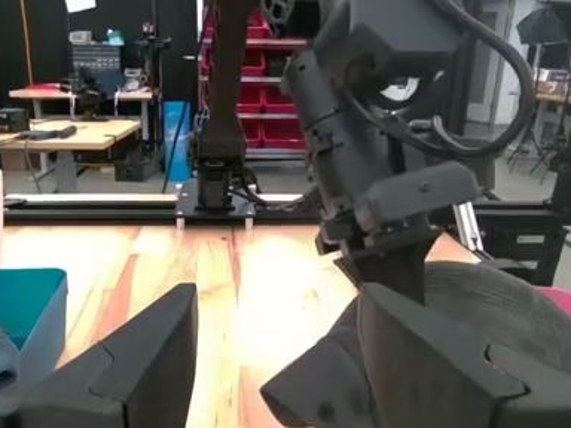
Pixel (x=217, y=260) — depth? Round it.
The camera is 65 cm from pixel (x=217, y=260).
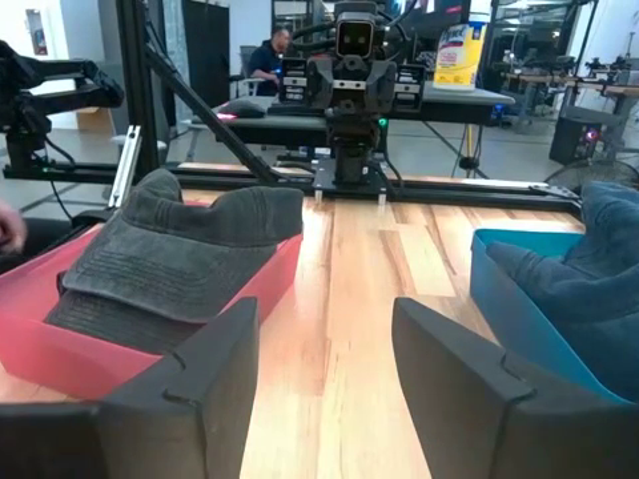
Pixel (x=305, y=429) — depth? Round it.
The camera is 29 cm from pixel (x=305, y=429).
